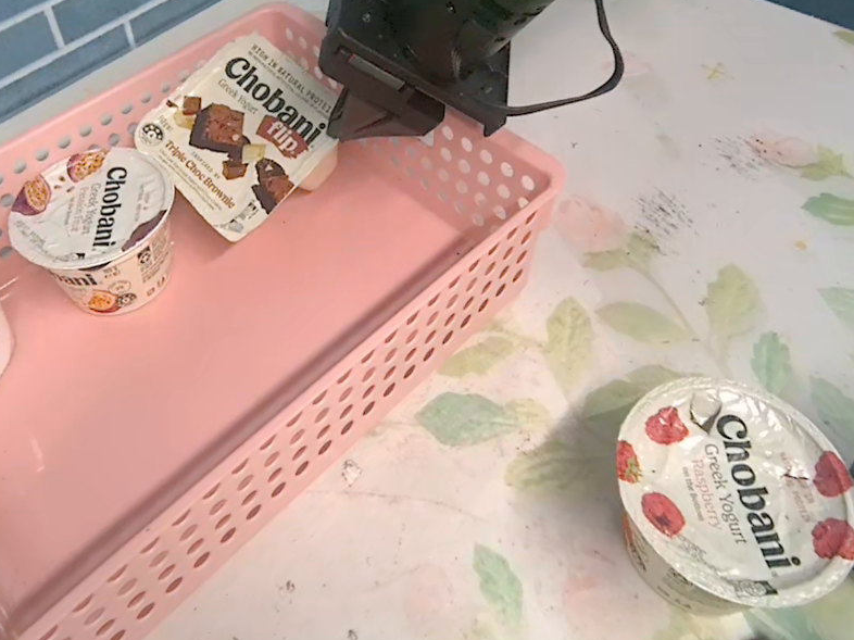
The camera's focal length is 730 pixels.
Teleop here, how wide is the round Chobani cup at [744, 517] so I can set the jaws? Answer in cm. Roughly is fine. Answer in JSON. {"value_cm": 10}
I want to know how far the round Chobani cup at [744, 517] is from the pink basket at [57, 513]. Answer in cm. Roughly is fine. Answer in JSON. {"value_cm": 32}
Which of the round Chobani cup at [744, 517] and the pink basket at [57, 513] is at the greater distance from the camera? Answer in JSON. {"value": "pink basket"}
